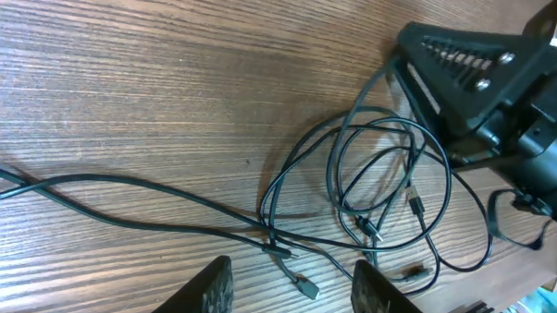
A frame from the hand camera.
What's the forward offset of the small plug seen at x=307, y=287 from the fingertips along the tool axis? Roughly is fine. Something like 5 inches.
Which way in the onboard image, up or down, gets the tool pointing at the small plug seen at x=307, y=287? It's down.
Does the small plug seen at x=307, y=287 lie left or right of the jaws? For the small plug seen at x=307, y=287, it's right.
